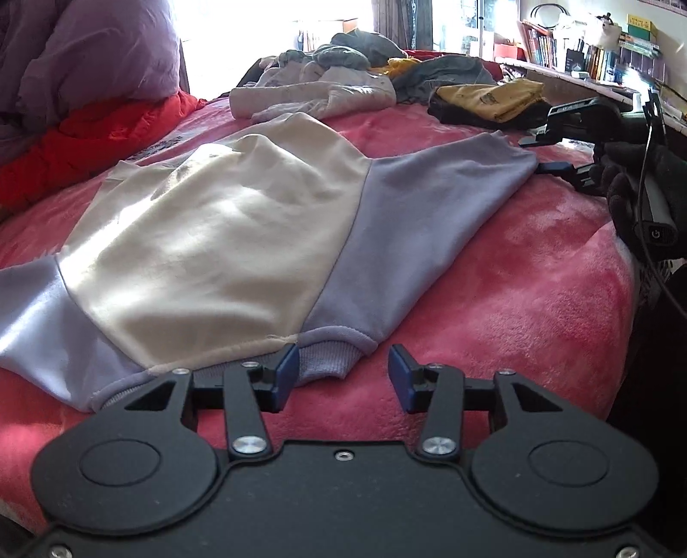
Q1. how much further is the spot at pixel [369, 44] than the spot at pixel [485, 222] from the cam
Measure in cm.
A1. 43.2cm

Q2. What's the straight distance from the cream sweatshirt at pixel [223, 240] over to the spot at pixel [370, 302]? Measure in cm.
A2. 12.5cm

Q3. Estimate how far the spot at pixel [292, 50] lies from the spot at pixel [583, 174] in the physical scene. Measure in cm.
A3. 70.4cm

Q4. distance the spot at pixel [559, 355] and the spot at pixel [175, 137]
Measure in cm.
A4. 72.0cm

